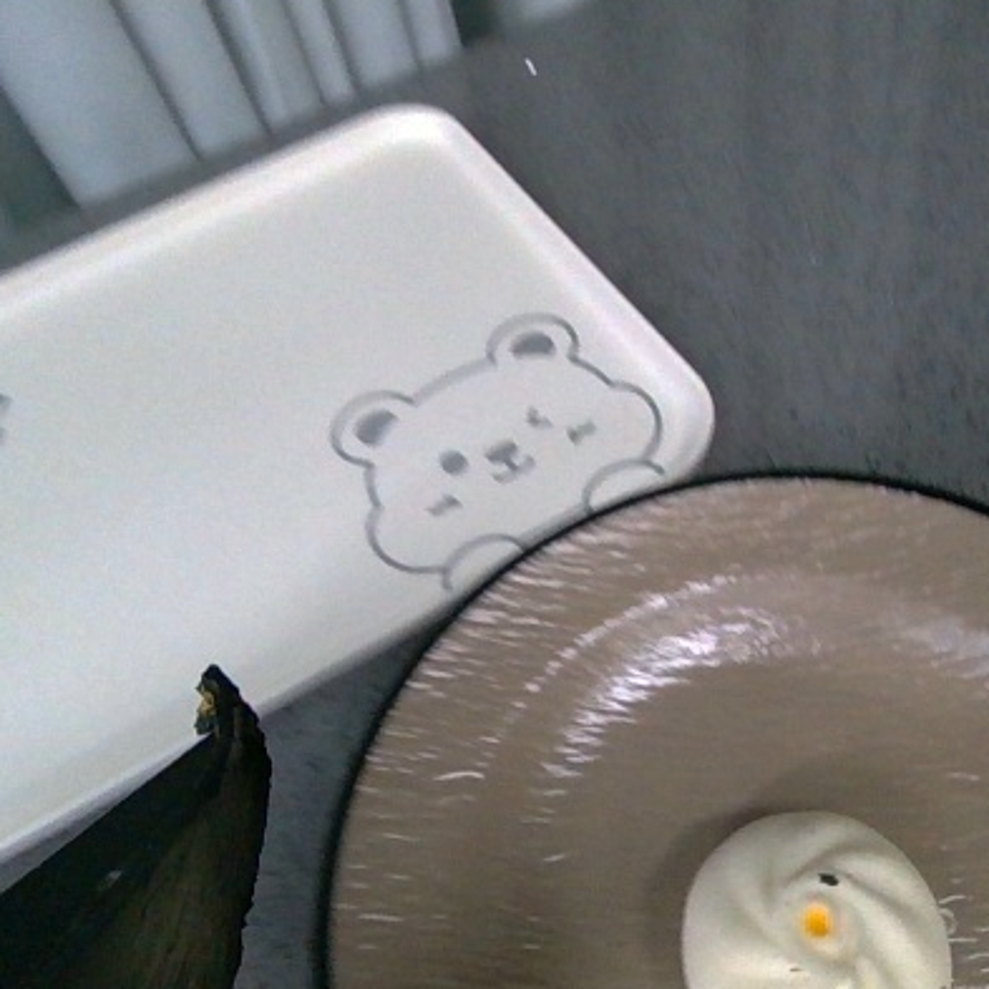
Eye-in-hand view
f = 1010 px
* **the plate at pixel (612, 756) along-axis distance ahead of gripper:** 12.1 cm
